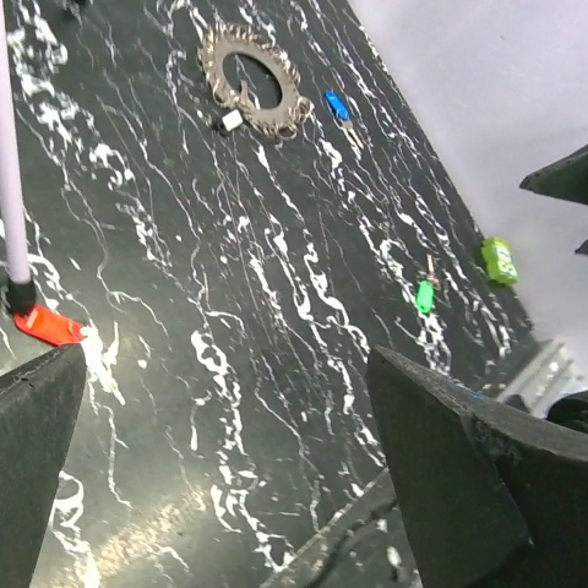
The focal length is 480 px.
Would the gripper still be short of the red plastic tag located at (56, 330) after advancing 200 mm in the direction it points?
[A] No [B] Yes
[A] No
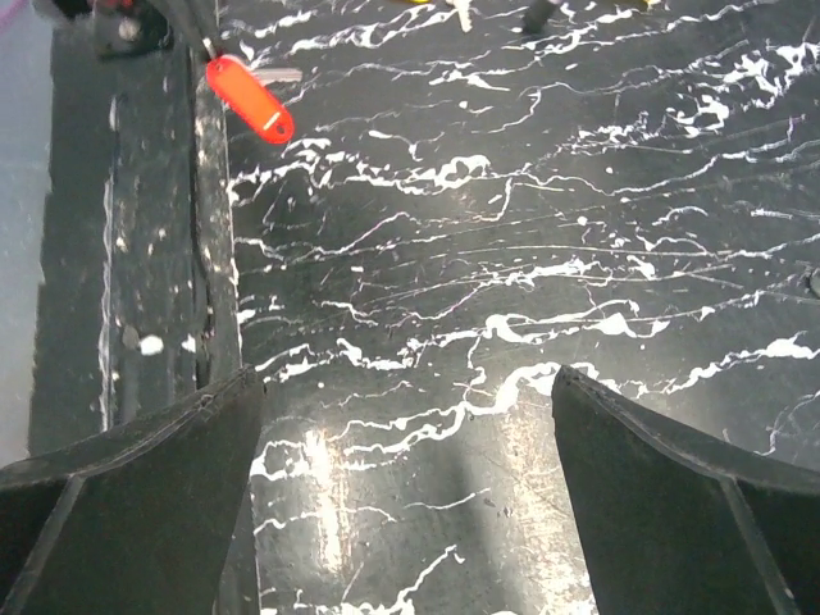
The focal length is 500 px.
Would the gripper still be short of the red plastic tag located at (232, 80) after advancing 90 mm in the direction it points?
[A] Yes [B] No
[A] Yes
